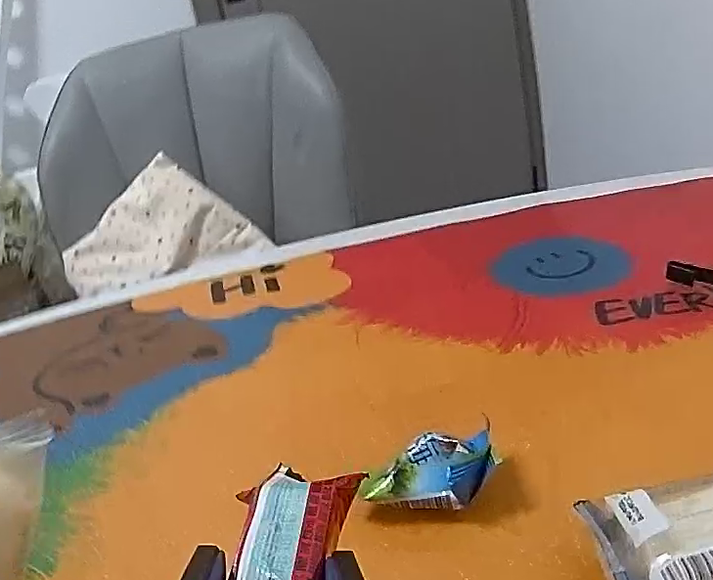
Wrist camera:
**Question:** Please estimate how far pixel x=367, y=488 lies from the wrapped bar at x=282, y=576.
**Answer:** 17.1 cm or so.

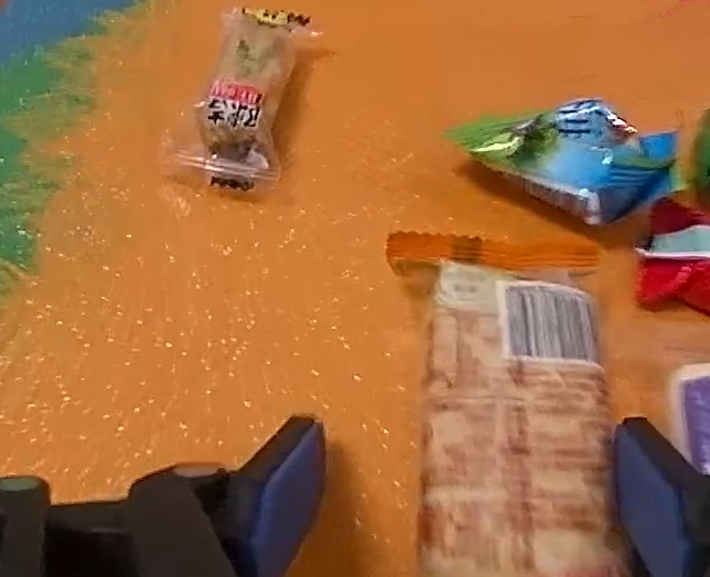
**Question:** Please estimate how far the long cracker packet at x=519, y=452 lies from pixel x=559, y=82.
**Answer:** 14.9 cm or so.

